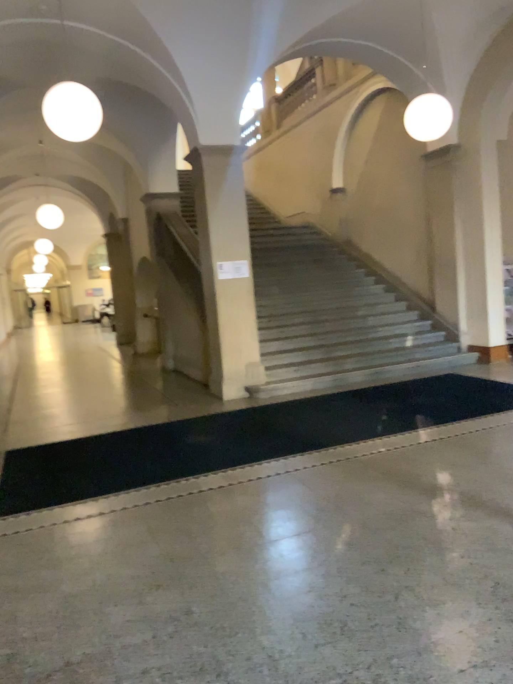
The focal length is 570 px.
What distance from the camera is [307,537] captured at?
3.40 metres

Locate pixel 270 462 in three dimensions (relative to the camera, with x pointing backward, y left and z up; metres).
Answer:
(-4.84, -0.12, -1.08)

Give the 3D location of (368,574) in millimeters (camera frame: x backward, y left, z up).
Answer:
(-2918, -580, -1227)

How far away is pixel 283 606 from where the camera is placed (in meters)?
2.71

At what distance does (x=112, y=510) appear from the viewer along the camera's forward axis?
13.3 feet

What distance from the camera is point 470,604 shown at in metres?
2.61

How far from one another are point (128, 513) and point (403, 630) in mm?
2161

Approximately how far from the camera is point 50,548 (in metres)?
3.55

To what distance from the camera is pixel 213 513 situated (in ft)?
12.7

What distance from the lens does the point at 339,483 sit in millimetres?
4227

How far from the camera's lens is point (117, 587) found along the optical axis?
3.00m

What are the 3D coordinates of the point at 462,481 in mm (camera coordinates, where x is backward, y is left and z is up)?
(-4047, -1467, -1038)

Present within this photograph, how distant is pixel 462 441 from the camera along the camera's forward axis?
4883 mm

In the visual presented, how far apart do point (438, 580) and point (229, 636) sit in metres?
1.06
